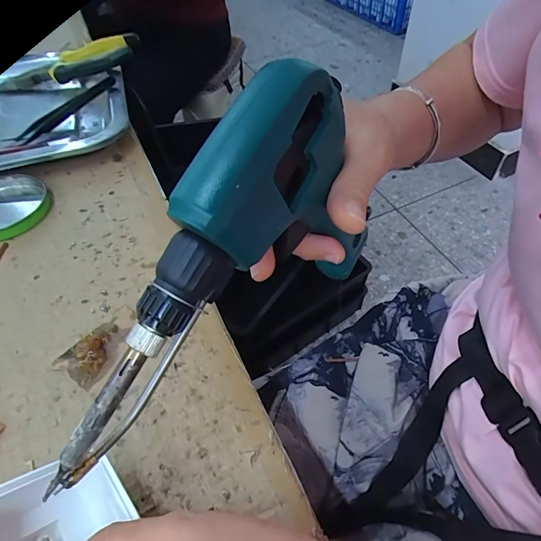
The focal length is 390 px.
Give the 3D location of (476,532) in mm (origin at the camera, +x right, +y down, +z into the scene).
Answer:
(152, 194, 286)

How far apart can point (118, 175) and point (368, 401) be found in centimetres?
29.6

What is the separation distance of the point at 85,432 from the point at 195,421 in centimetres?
6.8

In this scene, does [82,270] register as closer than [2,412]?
No

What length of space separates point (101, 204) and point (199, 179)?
19.7 cm

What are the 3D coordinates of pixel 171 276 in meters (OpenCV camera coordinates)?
(-0.035, 0.002, 0.137)

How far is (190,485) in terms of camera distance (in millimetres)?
175

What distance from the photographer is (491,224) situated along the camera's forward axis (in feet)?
4.437

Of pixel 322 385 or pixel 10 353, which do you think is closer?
pixel 10 353

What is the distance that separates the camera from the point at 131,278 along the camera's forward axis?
0.827 ft

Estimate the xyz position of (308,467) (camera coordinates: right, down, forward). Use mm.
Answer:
(34, 180, 353)

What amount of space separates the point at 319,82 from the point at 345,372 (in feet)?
0.992

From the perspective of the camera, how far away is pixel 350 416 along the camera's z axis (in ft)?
1.161

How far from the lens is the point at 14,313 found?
239 mm

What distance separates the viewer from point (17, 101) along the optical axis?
0.417 meters

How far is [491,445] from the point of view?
0.884ft

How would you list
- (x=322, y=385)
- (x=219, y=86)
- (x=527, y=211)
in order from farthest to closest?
(x=219, y=86), (x=322, y=385), (x=527, y=211)

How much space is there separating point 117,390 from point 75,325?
116mm

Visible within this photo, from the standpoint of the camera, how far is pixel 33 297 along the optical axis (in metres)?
0.246

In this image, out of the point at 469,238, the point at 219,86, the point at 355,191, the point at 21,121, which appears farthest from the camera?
the point at 469,238

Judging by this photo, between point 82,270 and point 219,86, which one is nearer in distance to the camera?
point 82,270

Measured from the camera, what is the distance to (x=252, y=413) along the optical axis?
0.195 meters

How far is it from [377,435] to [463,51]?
338 millimetres
